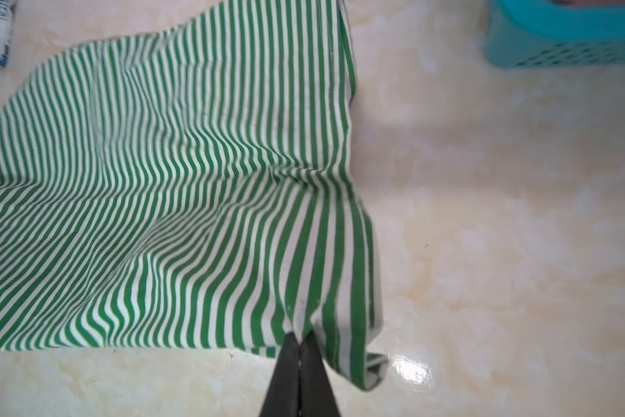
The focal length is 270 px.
[request] If you were moving the teal basket at pixel 540,33 instead, would you move it right or left, as the camera sees it, to put it dead centre?
[reply] left
[request] Does the cloth at pixel 149,211 come before or after the image centre in a left-to-right scan?
[reply] before
[request] To shove the cloth at pixel 149,211 toward the middle of the image, which side of it do you press on, right or left?
[reply] left
